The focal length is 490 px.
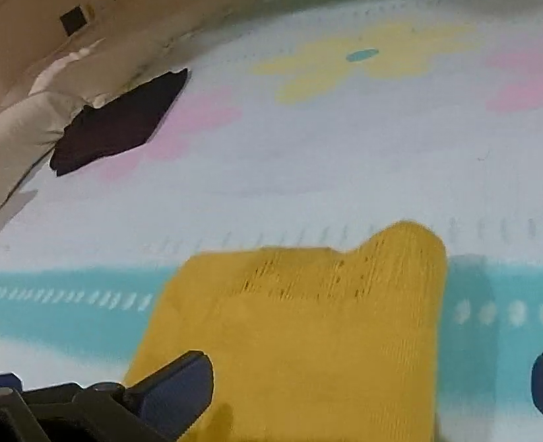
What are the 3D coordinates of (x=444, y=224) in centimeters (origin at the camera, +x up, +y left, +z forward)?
(-0.2, -11.8, 32.0)

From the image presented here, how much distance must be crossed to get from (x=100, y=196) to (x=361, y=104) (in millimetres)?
326

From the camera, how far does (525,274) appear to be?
260 millimetres

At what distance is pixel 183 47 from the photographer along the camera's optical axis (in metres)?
0.989

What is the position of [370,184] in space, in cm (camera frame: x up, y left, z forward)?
(3.0, -8.0, 39.0)

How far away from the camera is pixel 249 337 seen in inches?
10.09

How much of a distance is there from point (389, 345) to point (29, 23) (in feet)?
3.878

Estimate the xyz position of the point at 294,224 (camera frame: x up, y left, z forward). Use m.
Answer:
(-0.003, -0.018, 0.383)

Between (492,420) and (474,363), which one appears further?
(474,363)

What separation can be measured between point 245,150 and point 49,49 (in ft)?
2.811

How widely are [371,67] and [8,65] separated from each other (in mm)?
869

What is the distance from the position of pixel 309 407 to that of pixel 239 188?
0.279 m

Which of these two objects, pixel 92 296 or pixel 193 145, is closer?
pixel 92 296

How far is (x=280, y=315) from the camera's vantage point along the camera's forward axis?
25.9 cm

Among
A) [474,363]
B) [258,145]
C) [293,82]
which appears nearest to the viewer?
[474,363]

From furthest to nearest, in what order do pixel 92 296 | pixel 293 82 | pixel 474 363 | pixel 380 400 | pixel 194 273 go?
1. pixel 293 82
2. pixel 92 296
3. pixel 194 273
4. pixel 474 363
5. pixel 380 400

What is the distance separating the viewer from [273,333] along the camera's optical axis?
25.2cm

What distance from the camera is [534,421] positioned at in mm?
188

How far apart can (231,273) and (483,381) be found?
163 mm

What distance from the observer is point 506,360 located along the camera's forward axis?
0.222 metres

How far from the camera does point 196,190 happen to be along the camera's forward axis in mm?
487

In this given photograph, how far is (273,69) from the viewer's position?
0.712m
